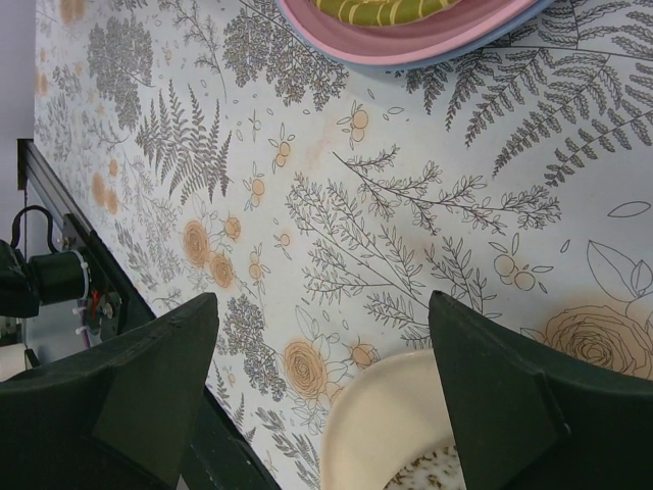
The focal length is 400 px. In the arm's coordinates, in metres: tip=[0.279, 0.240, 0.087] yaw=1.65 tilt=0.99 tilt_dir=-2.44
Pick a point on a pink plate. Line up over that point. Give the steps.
Pink plate: at (400, 45)
Going straight down, the gripper lands at: (419, 273)
Gap right in the image ≈ 0.008 m, ignoring height (the point only appears left of the landing spot because of the viewpoint)
Gap up in the image ≈ 0.099 m
Image right, in the arm's axes = (cos(yaw), sin(yaw)) = (cos(1.65), sin(1.65)) = (-0.079, 0.997)
Image up, in the arm's axes = (-sin(yaw), cos(yaw)) = (-0.997, -0.079)
Move = gap right * image right + gap up * image up = 0.008 * (-0.079, 0.997) + 0.099 * (-0.997, -0.079) = (-0.099, 0.000) m
Goal = tip + move = (0.279, 0.240) + (-0.099, 0.000) = (0.180, 0.240) m
Distance to move = sqrt((-0.099)^2 + 0.000^2) = 0.099 m
Lined up to begin with (within 0.02 m)? 0.099 >= 0.02, so no
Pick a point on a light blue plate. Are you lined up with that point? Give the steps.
Light blue plate: at (445, 56)
Going straight down, the gripper lands at: (419, 273)
Gap right in the image ≈ 0.026 m
Gap up in the image ≈ 0.091 m
Image right, in the arm's axes = (cos(yaw), sin(yaw)) = (cos(1.65), sin(1.65)) = (-0.079, 0.997)
Image up, in the arm's axes = (-sin(yaw), cos(yaw)) = (-0.997, -0.079)
Move = gap right * image right + gap up * image up = 0.026 * (-0.079, 0.997) + 0.091 * (-0.997, -0.079) = (-0.093, 0.019) m
Goal = tip + move = (0.279, 0.240) + (-0.093, 0.019) = (0.186, 0.259) m
Distance to move = sqrt((-0.093)^2 + 0.019^2) = 0.095 m
Lined up (within 0.02 m)? 0.095 >= 0.02, so no
